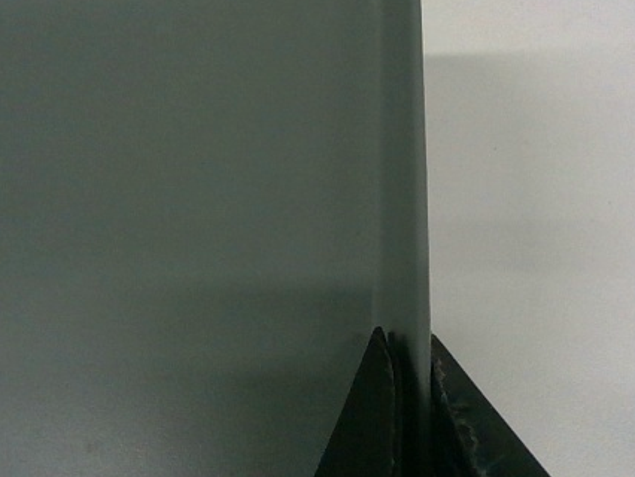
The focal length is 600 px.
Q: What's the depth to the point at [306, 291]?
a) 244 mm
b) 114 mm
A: b) 114 mm
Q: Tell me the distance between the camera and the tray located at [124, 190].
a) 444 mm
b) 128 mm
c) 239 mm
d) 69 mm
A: b) 128 mm
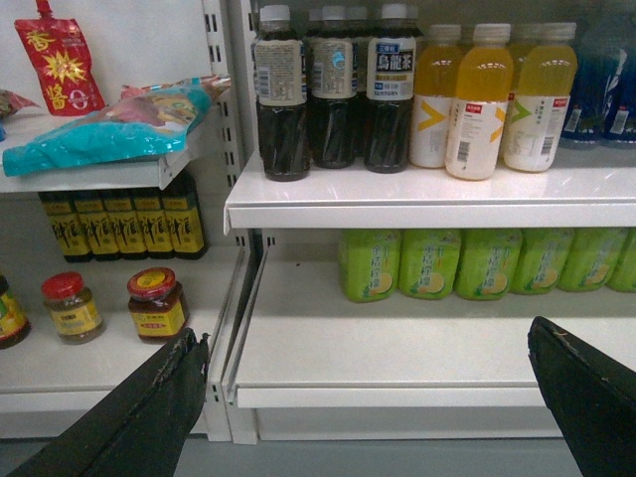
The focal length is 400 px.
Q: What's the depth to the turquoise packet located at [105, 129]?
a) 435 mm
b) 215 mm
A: a) 435 mm
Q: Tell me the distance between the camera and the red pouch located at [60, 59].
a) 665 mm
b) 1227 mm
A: a) 665 mm
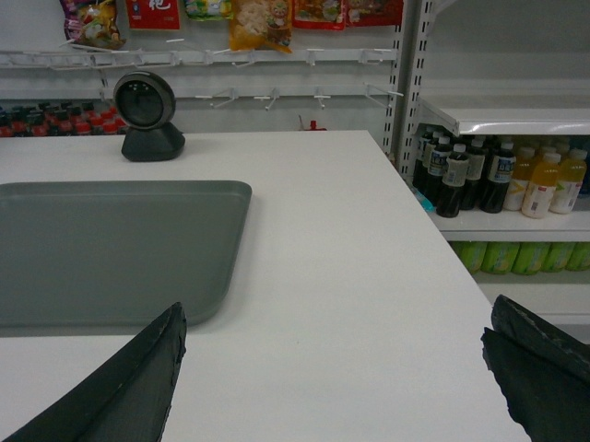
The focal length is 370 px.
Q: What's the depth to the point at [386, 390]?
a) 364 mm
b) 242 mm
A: b) 242 mm
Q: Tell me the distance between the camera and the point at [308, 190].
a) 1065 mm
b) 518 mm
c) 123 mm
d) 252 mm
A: b) 518 mm
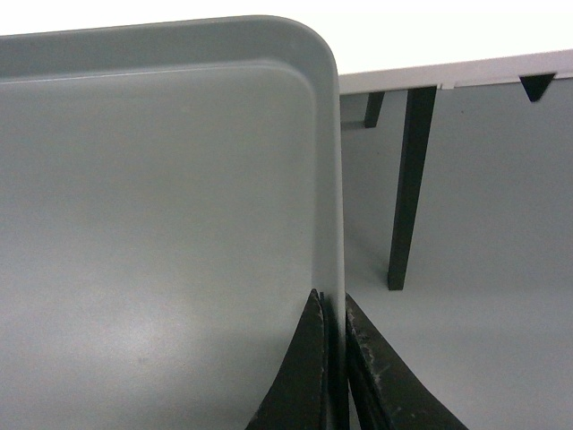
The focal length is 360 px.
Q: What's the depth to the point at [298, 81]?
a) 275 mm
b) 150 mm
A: b) 150 mm
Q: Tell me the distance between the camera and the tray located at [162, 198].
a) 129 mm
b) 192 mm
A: a) 129 mm
